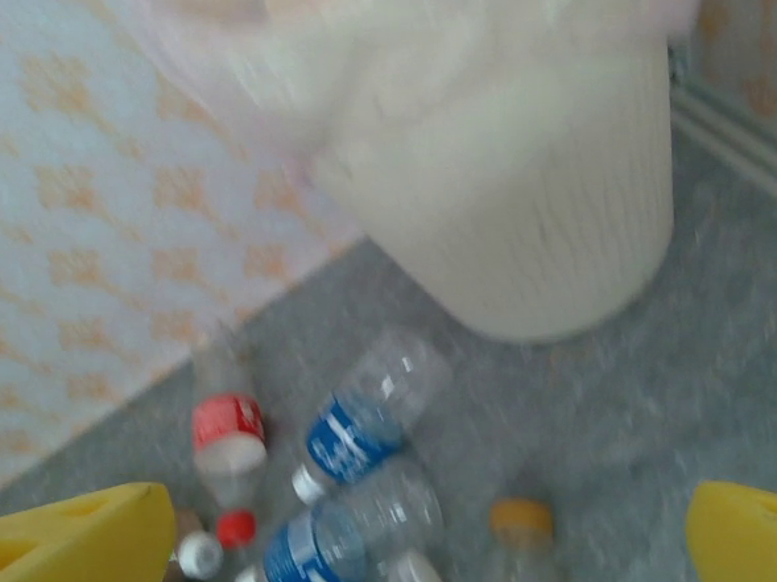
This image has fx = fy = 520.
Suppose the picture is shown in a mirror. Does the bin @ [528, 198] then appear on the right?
No.
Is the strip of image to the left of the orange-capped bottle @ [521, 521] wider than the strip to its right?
Yes.
